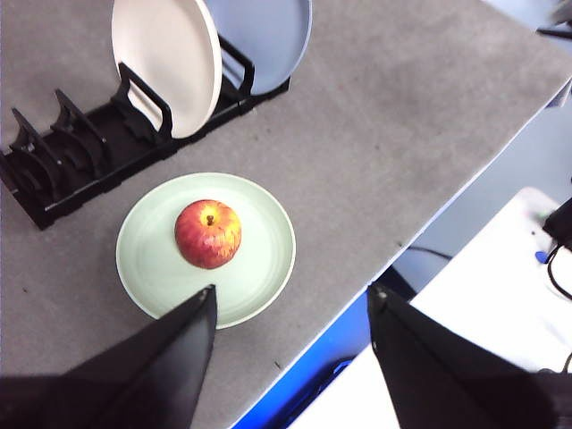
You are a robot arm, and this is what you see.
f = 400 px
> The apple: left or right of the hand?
left
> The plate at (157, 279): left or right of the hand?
left
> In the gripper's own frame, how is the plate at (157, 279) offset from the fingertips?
152 mm left, 157 mm down, 289 mm forward
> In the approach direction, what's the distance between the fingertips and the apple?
approx. 287 mm
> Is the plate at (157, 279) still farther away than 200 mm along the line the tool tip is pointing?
yes
